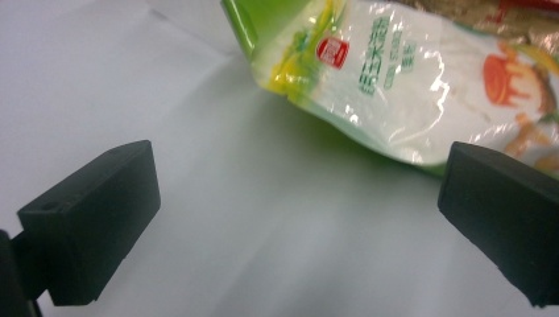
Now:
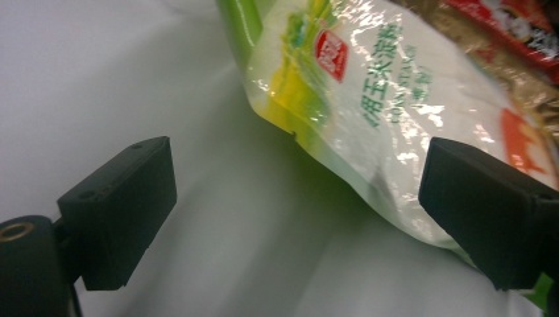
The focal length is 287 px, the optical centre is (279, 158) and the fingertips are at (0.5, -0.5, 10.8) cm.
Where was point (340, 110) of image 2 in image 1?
[338, 87]
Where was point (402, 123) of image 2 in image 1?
[393, 86]
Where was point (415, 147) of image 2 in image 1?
[404, 101]
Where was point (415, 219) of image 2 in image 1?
[403, 149]
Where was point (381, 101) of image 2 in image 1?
[377, 75]
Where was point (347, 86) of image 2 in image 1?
[345, 71]
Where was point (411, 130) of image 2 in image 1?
[400, 88]
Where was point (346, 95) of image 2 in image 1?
[344, 77]
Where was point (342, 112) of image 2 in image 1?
[339, 88]
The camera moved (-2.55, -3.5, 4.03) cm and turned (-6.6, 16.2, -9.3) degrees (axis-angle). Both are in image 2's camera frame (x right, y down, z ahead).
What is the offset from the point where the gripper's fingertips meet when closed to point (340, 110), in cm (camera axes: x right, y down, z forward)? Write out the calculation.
In image 1: (338, 87)
Lens distortion: small
Without the rotation = (338, 87) rotated by (6.6, -16.2, 9.3) degrees = (270, 57)
Parallax in x = 270 - 340 = -70 px
Pixels from centre = 270 - 279 = -9 px
Depth = (focal length * move right - pixels from centre * move ahead) / parallax = (287 * (-2.55) - (-9) * 4.03) / (-70) = (-731.85 - (-36.27)) / (-70) = -695.58 / (-70) = 9.9 cm
Right of the camera = (x - centre x) * depth / focal length = (340 - 279) * 9.9 / 287 = 2.1 cm
Down from the camera = (y - centre y) * depth / focal length = (110 - 158) * 9.9 / 287 = -1.7 cm
From the fingertips = (right, down, depth) - fingertips = (2.1, -1.7, 9.9) - (0.5, -0.5, 10.8) = (1.6, -1.2, -0.9) cm
Is that point where the fingertips would close? maybe
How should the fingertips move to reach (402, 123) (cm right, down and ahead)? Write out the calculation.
In image 1: (393, 86)
Lens distortion: small
Without the rotation = (393, 86) rotated by (6.6, -16.2, 9.3) degrees = (321, 69)
Parallax in x = 321 - 402 = -81 px
Pixels from centre = 321 - 279 = 42 px
Depth = (focal length * move right - pixels from centre * move ahead) / parallax = (287 * (-2.55) - 42 * 4.03) / (-81) = (-731.85 - 169.26) / (-81) = -901.11 / (-81) = 11.1 cm
Right of the camera = (x - centre x) * depth / focal length = (402 - 279) * 11.1 / 287 = 4.8 cm
Down from the camera = (y - centre y) * depth / focal length = (123 - 158) * 11.1 / 287 = -1.4 cm
From the fingertips = (right, down, depth) - fingertips = (4.8, -1.4, 11.1) - (0.5, -0.5, 10.8) = (4.3, -0.9, 0.3) cm
Is that point where the fingertips would close? maybe
